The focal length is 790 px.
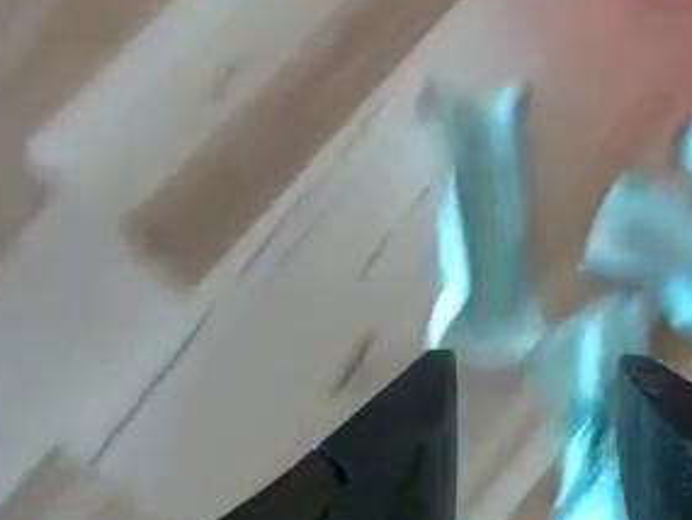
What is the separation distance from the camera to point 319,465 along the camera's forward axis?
74mm

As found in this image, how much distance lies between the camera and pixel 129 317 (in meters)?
0.172

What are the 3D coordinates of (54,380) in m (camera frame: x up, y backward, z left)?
(-0.024, -0.170, 0.058)

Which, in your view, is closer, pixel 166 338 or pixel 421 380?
pixel 421 380

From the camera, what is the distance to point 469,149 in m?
0.181

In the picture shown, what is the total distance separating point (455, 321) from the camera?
0.178m

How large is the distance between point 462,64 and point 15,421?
12.1cm

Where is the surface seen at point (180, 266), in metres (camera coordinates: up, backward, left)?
(-0.001, -0.174, 0.034)

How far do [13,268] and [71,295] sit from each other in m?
0.012

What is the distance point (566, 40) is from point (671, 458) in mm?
127

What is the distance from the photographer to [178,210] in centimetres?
17.4

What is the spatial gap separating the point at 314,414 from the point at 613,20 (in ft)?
0.387

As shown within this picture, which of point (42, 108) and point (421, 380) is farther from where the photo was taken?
point (42, 108)

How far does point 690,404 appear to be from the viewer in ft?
0.272

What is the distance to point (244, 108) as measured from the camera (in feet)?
0.578

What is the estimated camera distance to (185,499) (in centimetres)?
17.1

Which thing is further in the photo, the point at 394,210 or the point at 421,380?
the point at 394,210

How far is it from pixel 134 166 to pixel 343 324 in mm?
55

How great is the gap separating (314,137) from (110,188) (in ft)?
0.143

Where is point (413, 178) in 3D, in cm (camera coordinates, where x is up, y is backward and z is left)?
(1.9, -17.9, -1.6)

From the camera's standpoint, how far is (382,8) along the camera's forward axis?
0.592 ft
